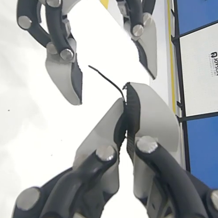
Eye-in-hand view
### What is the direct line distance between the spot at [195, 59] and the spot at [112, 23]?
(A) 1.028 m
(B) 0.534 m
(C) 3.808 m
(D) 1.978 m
(D) 1.978 m

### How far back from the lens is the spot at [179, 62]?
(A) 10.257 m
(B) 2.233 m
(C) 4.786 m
(B) 2.233 m

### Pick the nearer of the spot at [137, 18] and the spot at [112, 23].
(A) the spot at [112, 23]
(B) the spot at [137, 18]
(B) the spot at [137, 18]

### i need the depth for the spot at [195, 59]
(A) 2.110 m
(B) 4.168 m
(A) 2.110 m

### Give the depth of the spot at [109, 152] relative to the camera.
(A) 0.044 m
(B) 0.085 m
(B) 0.085 m

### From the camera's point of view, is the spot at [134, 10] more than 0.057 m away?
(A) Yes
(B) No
(A) Yes

